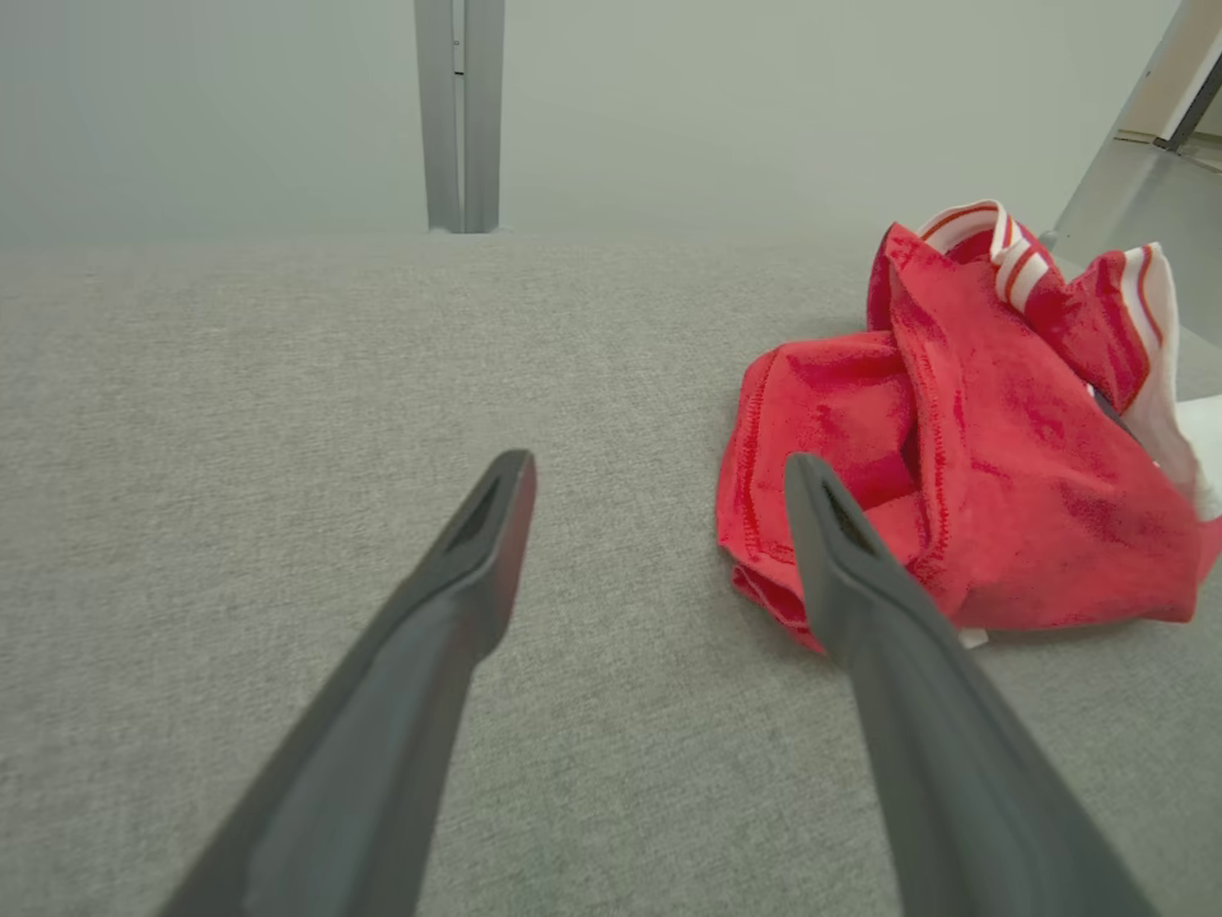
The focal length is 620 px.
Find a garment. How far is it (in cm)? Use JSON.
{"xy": [1048, 517], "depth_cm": 20.1}
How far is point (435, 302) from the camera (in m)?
0.318
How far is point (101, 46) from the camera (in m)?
0.477
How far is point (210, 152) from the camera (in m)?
0.554
